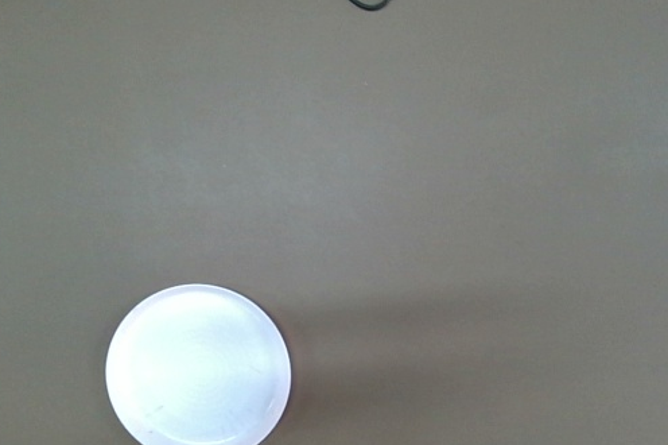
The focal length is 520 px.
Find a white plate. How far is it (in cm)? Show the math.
Location: (197, 363)
Endpoints: (107, 374), (290, 374)
Size in the image = 290 − 107 = 183 px
Physical size ≈ 18.5 cm
Distance = focal length × physical size ÷ size in the image = 520 × 18.5 ÷ 183 = 52.6 cm
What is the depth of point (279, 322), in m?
0.535
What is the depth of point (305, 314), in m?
0.535
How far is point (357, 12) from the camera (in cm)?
50.1
